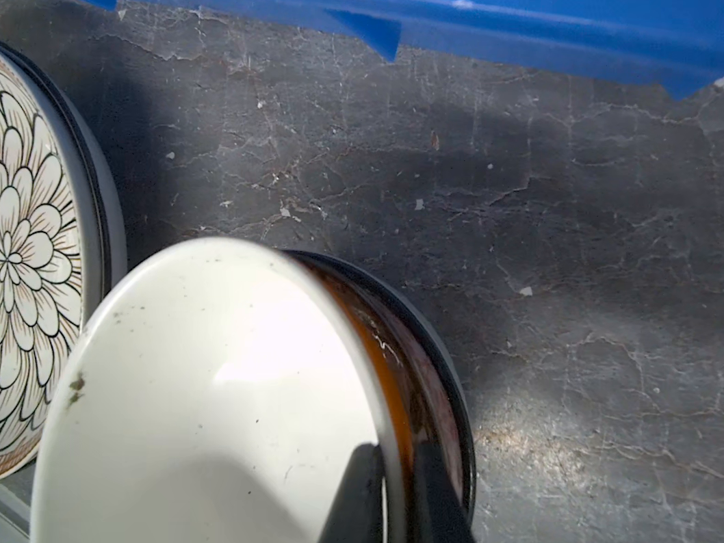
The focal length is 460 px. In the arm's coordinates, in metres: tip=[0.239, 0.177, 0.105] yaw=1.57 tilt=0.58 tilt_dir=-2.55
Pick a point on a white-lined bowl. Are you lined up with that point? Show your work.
White-lined bowl: at (192, 390)
Going straight down, the gripper lands at: (393, 476)
Gap right in the image ≈ -0.084 m
Gap up in the image ≈ -0.004 m
Image right, in the arm's axes = (cos(yaw), sin(yaw)) = (cos(1.57), sin(1.57)) = (0.001, 1.000)
Image up, in the arm's axes = (-sin(yaw), cos(yaw)) = (-1.000, 0.001)
Move = gap right × image right + gap up × image up = -0.084 × (0.001, 1.000) + (-0.004) × (-1.000, 0.001) = (0.004, -0.084) m
Goal = tip + move = (0.239, 0.177) + (0.004, -0.084) = (0.243, 0.093) m
Length of the move = √(0.004² + (-0.084)²) = 0.084 m
Lined up (within 0.02 m)? 0.084 ≥ 0.02, so no
